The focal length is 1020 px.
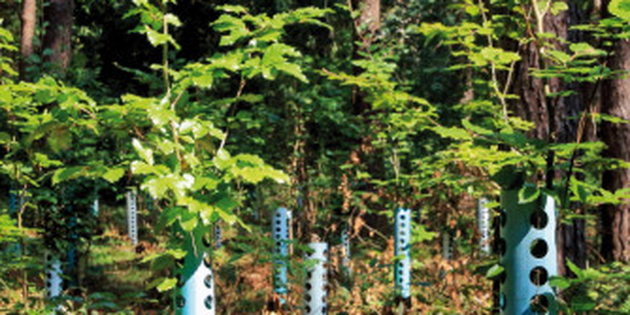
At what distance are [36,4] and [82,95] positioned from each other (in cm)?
1532

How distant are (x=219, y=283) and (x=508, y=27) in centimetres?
729

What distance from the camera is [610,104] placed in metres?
9.72

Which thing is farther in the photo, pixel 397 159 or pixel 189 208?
pixel 397 159

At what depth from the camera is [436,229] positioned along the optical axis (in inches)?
400

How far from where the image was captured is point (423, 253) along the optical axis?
9.04m

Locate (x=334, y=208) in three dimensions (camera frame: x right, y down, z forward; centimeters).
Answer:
(16, 42, 851)

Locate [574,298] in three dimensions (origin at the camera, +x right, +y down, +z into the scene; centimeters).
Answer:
(71, 38, 281)

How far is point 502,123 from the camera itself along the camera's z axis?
9.52ft

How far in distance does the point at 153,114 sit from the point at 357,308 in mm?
4718

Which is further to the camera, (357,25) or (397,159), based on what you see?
(357,25)

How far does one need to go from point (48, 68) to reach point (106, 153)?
1.02 metres

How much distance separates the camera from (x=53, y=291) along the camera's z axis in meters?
6.26

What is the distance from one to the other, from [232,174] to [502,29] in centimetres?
102

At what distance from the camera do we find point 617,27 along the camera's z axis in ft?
8.78

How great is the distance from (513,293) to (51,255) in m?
4.27

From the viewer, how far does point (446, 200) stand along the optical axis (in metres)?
9.48

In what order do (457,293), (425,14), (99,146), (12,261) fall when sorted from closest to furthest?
(12,261) < (99,146) < (457,293) < (425,14)

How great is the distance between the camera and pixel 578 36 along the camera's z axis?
5630 millimetres

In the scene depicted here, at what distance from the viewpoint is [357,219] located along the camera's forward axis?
8215 mm

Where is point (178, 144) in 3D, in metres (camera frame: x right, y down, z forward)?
(-0.46, -0.04, 3.40)

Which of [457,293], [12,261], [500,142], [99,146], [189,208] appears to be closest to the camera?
[500,142]
